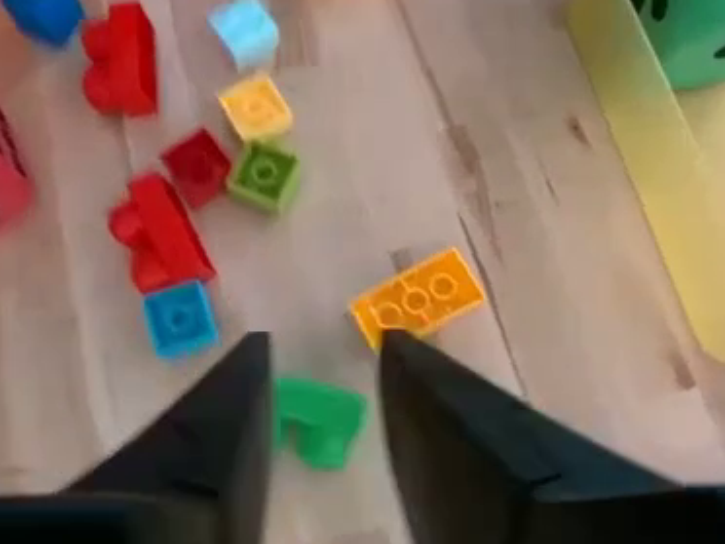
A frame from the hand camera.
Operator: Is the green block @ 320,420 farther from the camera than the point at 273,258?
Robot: no
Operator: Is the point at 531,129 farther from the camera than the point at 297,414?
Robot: yes
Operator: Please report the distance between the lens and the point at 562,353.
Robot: 35.0 centimetres
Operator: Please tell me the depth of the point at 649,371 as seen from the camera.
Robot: 35.1 centimetres
